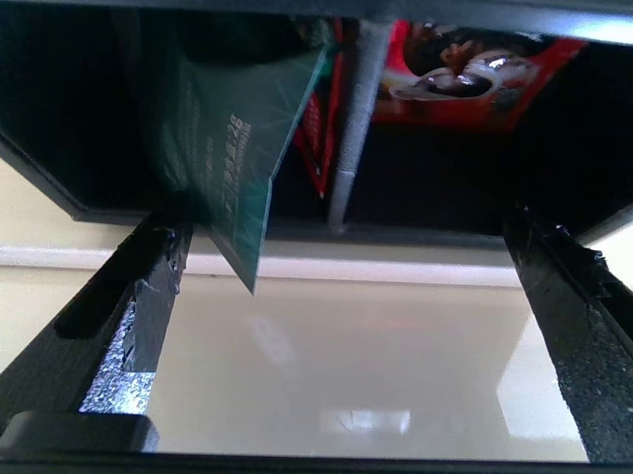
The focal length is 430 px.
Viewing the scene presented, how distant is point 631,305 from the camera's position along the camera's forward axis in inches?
3.20

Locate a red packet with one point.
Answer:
(469, 86)

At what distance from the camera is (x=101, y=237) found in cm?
16.1

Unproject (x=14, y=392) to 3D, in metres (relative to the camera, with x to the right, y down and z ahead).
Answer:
(-0.047, 0.024, 0.065)

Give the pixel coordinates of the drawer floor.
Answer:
(338, 355)

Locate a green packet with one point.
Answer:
(225, 165)

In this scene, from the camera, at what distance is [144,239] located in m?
0.10

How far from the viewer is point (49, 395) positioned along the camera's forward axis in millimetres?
64

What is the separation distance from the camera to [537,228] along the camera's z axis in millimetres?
115

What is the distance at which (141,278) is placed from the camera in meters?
0.09

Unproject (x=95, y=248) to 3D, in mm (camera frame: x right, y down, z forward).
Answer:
(-83, 4, 159)

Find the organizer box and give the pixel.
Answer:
[450,171]

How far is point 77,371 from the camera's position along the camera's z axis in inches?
2.65

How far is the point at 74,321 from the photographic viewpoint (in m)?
0.08
